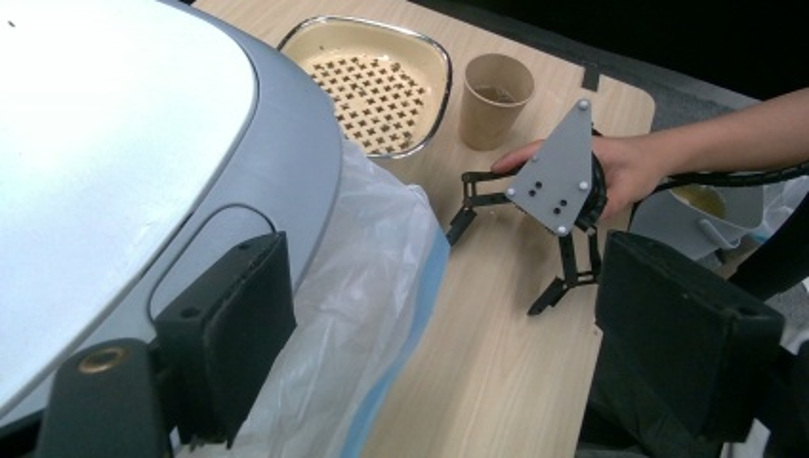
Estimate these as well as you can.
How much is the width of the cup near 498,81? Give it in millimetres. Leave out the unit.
62
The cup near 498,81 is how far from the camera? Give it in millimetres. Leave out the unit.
442
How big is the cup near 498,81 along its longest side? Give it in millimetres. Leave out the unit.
93
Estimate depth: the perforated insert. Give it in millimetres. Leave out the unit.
352
